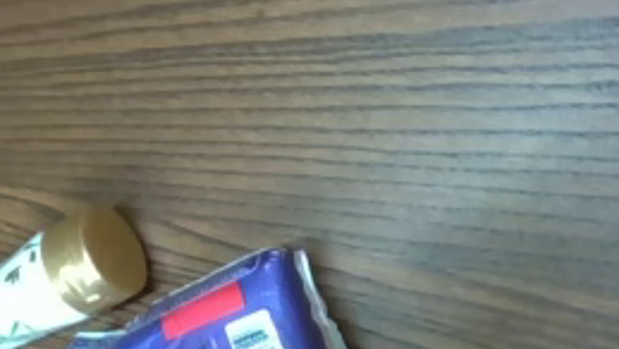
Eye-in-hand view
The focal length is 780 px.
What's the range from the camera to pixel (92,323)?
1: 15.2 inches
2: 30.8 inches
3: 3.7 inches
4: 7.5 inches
1
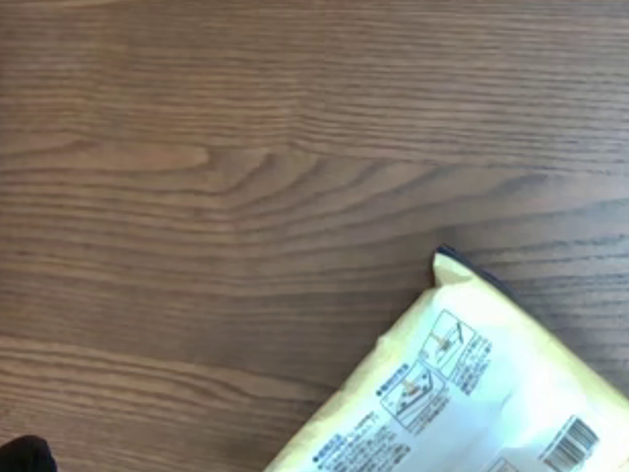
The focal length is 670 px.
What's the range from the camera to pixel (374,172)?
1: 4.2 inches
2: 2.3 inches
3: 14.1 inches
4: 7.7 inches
3
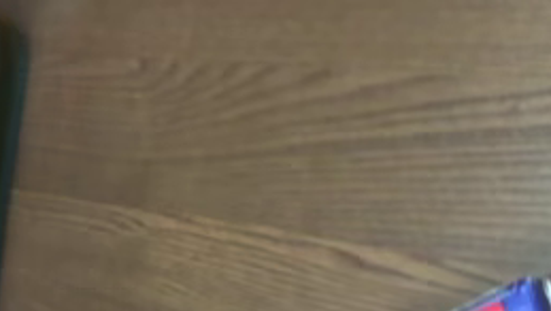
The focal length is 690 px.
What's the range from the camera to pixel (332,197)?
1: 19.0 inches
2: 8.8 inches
1
